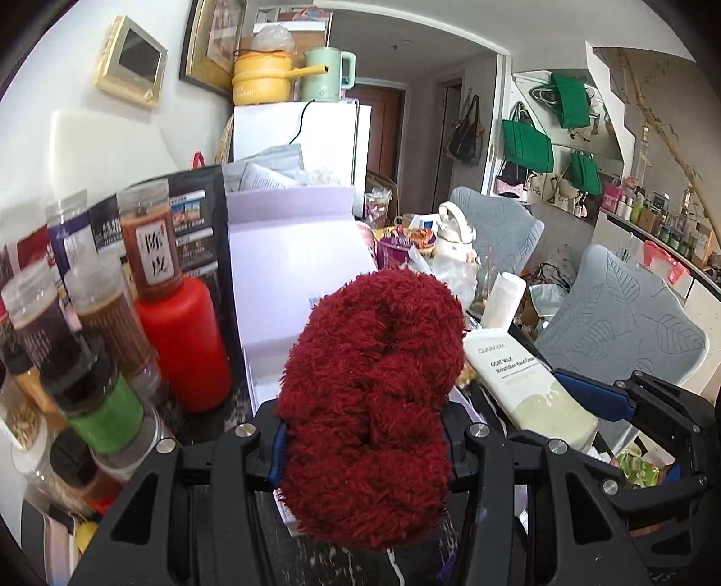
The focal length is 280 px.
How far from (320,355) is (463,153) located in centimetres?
233.4

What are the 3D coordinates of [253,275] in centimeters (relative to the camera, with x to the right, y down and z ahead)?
(-15.2, -4.2, 37.5)

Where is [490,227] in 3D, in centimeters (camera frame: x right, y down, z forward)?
(40.7, -23.9, 76.1)

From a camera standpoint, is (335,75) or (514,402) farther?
(335,75)

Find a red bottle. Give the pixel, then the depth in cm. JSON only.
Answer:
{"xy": [184, 342], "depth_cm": 24.1}

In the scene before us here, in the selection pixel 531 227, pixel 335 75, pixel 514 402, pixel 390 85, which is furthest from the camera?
pixel 390 85

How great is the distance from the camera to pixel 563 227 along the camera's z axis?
5.615ft

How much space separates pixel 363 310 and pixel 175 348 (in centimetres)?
24.0

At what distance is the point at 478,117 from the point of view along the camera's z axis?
1701mm

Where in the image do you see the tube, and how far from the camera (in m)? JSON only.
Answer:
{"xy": [527, 387], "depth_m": 0.104}

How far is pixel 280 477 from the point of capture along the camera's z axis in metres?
0.065

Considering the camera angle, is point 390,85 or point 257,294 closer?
point 257,294

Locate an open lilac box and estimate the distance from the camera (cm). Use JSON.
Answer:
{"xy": [288, 252], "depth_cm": 41.1}

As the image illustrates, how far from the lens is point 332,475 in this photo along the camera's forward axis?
0.208 feet

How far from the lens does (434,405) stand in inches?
3.09

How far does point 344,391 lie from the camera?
0.076m

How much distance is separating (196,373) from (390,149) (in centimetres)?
396.0

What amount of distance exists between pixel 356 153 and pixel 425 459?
3.458ft

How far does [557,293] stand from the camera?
1540 millimetres

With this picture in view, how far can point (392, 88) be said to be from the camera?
112.44 inches
